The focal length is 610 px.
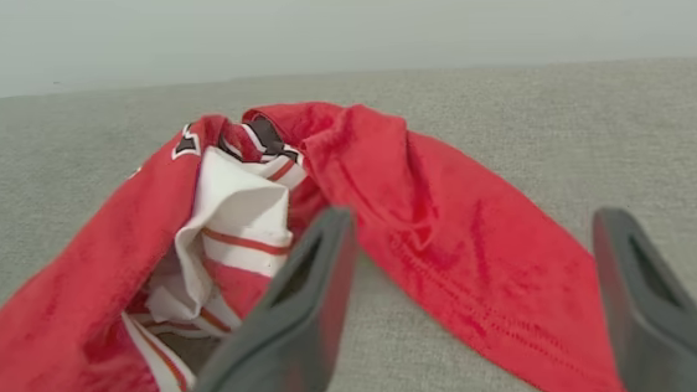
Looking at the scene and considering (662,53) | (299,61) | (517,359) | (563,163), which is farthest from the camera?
(299,61)

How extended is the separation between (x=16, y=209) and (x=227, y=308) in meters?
0.224

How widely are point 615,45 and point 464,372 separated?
45.1 centimetres

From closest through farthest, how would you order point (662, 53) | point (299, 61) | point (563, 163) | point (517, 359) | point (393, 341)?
point (517, 359) < point (393, 341) < point (563, 163) < point (662, 53) < point (299, 61)

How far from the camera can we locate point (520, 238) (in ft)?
0.827

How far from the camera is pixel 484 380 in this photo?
228mm

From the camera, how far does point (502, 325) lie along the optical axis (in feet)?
0.768

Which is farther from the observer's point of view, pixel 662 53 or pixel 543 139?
pixel 662 53

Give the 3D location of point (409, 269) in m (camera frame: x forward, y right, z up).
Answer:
(0.263, 0.027, -0.032)

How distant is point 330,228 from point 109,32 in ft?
2.388

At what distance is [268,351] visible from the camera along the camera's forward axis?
81 mm

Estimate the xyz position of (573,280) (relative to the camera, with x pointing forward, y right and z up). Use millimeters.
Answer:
(233, 90, -34)

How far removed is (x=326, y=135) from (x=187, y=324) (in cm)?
10.9

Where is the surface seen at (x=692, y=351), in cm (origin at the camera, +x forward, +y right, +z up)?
(7.2, 4.4, -2.0)

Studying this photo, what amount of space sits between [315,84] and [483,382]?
12.26 inches

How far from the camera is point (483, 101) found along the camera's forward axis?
1.297 feet

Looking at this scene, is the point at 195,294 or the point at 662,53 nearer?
the point at 195,294

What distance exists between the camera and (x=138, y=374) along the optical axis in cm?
22.1

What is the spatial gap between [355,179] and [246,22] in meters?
0.440

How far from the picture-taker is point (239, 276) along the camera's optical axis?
0.253 metres

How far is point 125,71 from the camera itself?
782 millimetres

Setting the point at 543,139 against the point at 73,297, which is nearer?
the point at 73,297

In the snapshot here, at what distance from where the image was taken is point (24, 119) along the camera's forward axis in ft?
1.852
